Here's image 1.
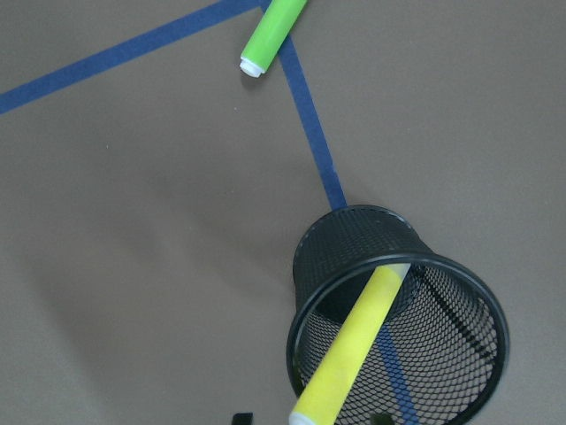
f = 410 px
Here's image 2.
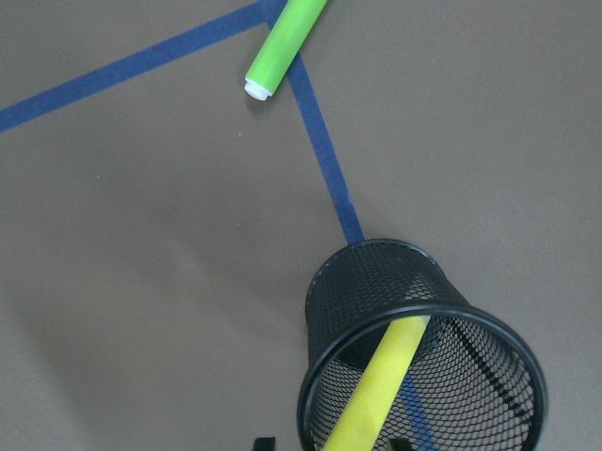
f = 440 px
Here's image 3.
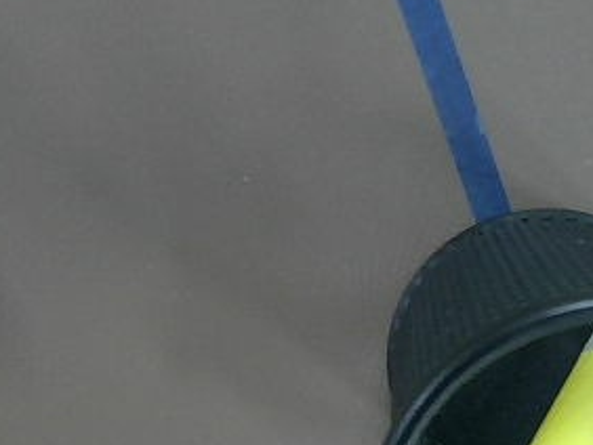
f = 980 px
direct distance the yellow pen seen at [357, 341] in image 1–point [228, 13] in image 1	7.1 inches.
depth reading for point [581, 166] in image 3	9.8 inches.
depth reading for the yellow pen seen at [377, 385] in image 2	6.6 inches.
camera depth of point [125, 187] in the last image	10.2 inches.
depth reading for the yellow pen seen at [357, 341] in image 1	6.9 inches.
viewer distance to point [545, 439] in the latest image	7.6 inches.
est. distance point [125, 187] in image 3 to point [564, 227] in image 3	4.5 inches.
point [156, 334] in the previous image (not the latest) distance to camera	10.0 inches.
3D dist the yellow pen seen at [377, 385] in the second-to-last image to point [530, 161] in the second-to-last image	5.8 inches.
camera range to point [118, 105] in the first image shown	9.3 inches.
